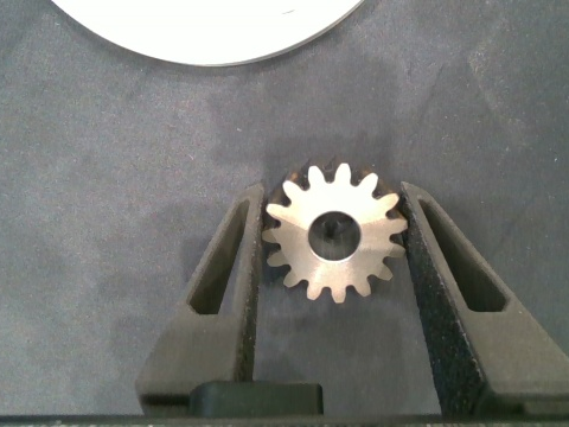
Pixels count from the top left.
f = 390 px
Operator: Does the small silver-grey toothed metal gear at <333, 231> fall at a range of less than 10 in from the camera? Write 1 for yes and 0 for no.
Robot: 1
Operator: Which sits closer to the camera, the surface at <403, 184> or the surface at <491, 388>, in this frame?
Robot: surface at <491, 388>
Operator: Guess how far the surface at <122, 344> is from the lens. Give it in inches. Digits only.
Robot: 6.2
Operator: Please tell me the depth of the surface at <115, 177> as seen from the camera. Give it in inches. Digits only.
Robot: 5.5
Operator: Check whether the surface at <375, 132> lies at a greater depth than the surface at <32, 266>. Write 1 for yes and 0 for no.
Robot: 0
